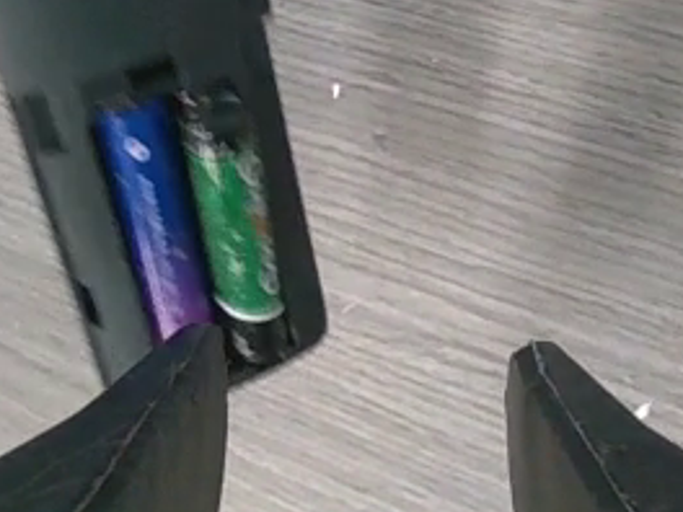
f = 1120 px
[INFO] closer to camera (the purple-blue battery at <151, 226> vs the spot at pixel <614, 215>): purple-blue battery at <151, 226>
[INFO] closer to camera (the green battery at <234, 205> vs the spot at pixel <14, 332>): green battery at <234, 205>
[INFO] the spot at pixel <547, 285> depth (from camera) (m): 0.234
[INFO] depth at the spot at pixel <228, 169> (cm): 16.3
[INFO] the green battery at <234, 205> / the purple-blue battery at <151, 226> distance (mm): 13
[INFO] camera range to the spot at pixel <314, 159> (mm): 255
